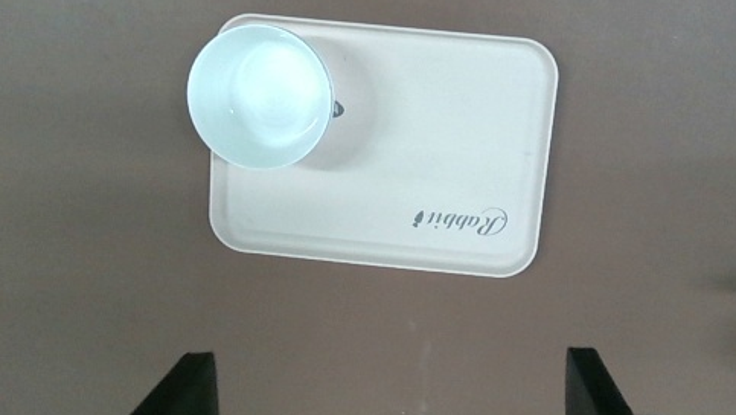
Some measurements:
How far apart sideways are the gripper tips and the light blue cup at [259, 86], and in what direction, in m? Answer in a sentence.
The off-center distance of the light blue cup at [259, 86] from the gripper centerline is 0.142 m to the left.
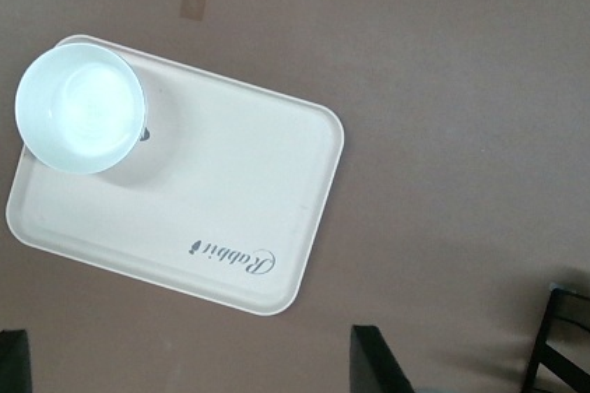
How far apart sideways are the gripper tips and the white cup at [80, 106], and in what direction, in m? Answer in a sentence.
The off-center distance of the white cup at [80, 106] from the gripper centerline is 0.134 m to the left.
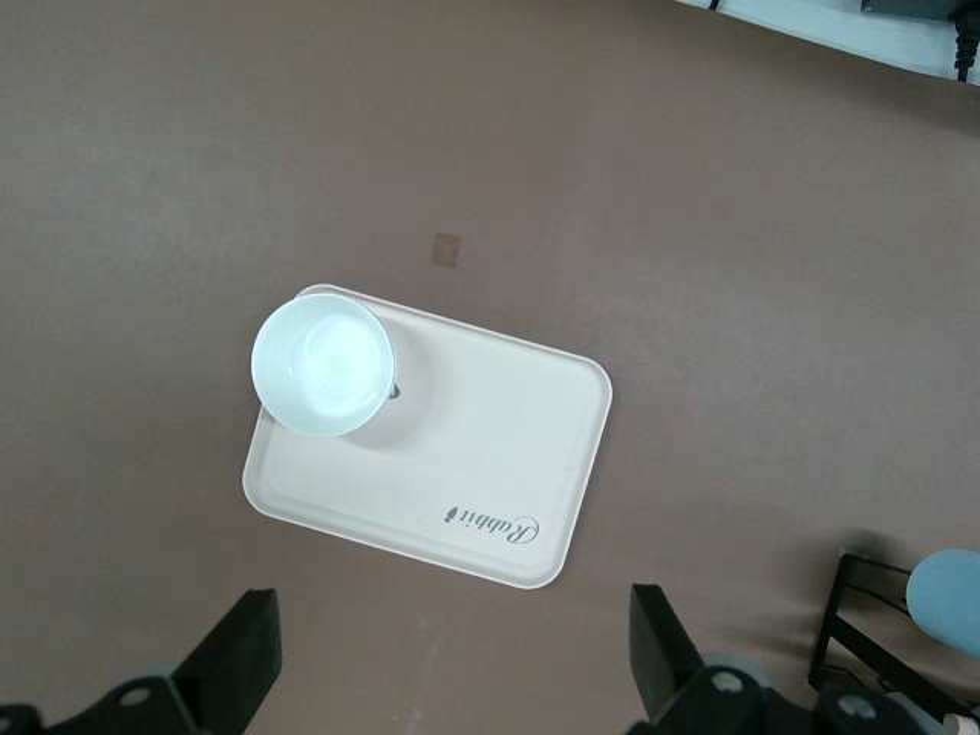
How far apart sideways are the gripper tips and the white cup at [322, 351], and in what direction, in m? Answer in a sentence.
The off-center distance of the white cup at [322, 351] from the gripper centerline is 0.145 m to the left.
